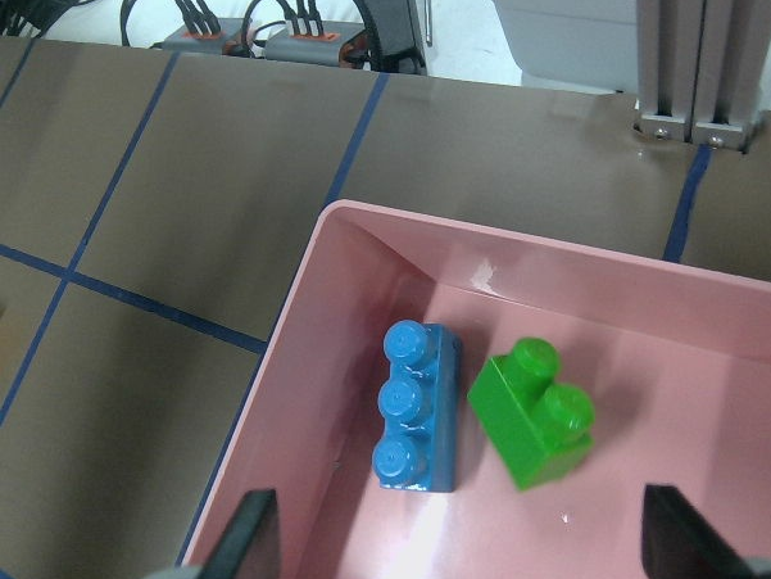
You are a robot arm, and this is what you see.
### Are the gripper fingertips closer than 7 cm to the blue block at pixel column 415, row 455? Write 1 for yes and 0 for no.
0

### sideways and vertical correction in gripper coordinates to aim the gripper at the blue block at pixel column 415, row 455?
left: 1.1 cm / down: 5.0 cm

